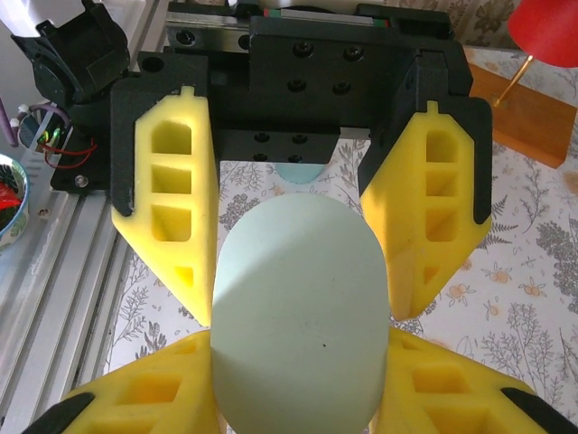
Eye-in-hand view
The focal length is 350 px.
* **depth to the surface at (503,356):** 344mm
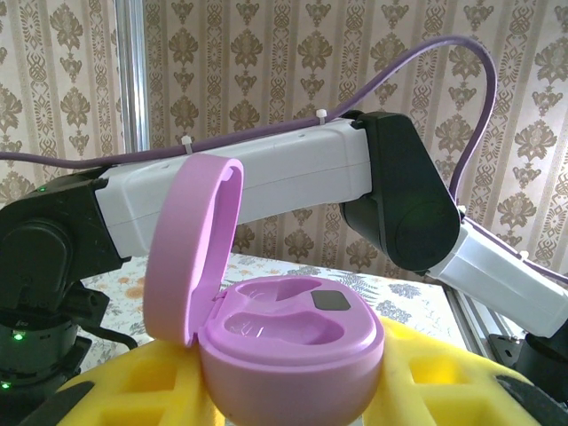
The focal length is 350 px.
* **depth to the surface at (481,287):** 324mm
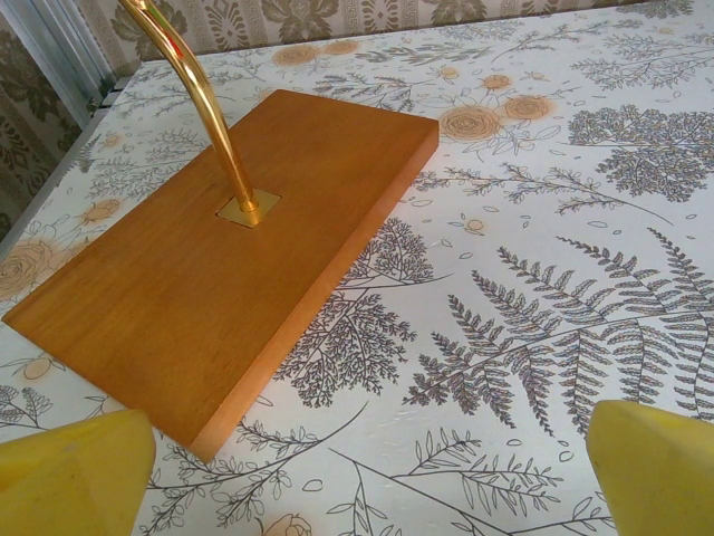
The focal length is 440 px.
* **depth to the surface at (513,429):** 155mm
